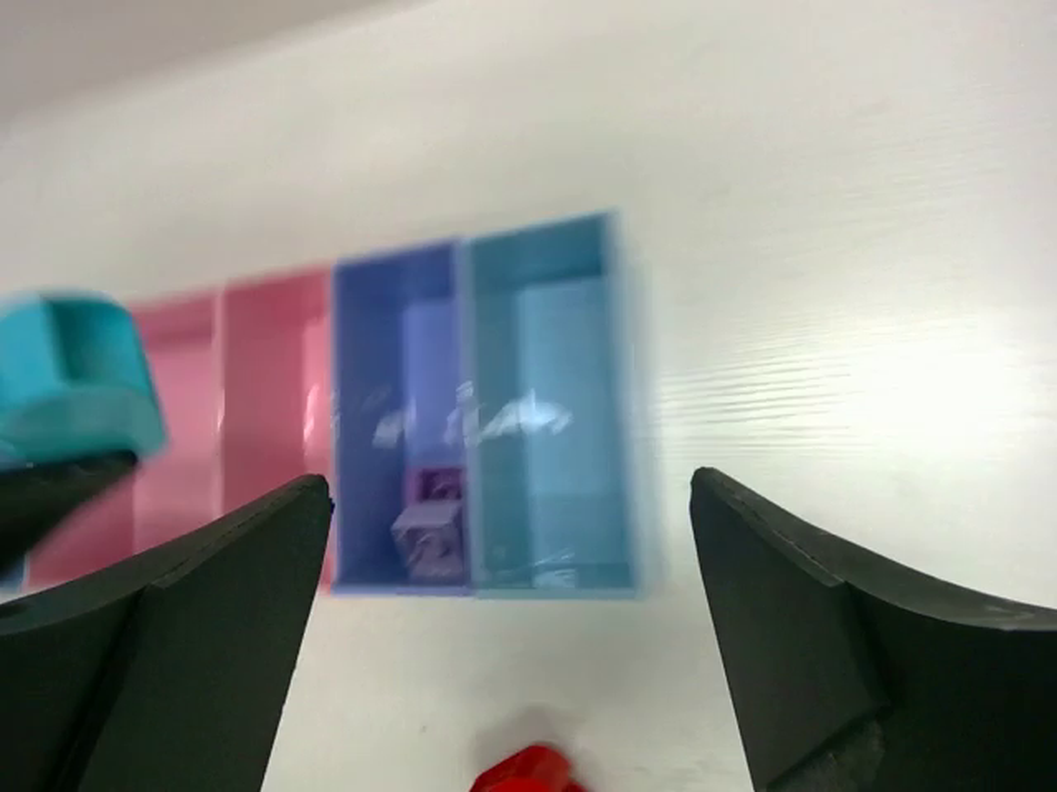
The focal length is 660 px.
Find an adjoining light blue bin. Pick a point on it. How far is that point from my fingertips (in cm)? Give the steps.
Where the fingertips would meet: pixel (508, 485), depth ≈ 14.9 cm
Adjoining light blue bin: pixel (549, 474), depth ≈ 35.8 cm
Forward = object depth − fingertip depth = 35.8 − 14.9 = 20.9 cm
Right of the fingertips ≈ 1.5 cm
Down from the fingertips ≈ 2.1 cm
Distance = √(forward² + right² + down²) = √(20.9² + 1.5² + 2.1²) = 21.1 cm
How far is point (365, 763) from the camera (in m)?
0.378
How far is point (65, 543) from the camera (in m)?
0.409
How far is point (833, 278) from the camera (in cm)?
32.3
